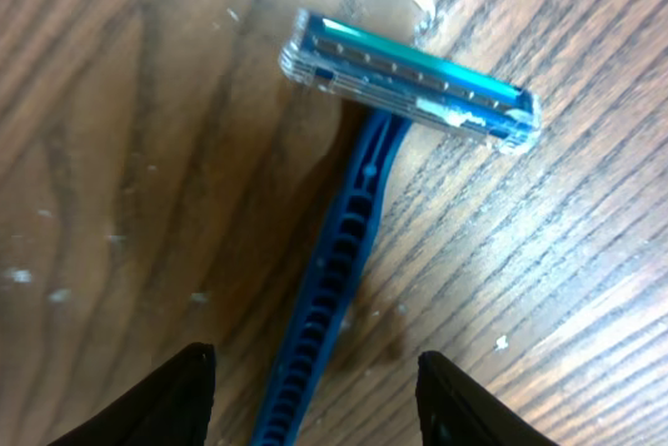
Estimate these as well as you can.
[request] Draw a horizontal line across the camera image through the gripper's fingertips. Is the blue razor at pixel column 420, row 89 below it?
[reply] No.
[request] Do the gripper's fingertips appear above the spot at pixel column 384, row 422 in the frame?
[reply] Yes.
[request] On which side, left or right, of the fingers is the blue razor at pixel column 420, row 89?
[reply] Right.
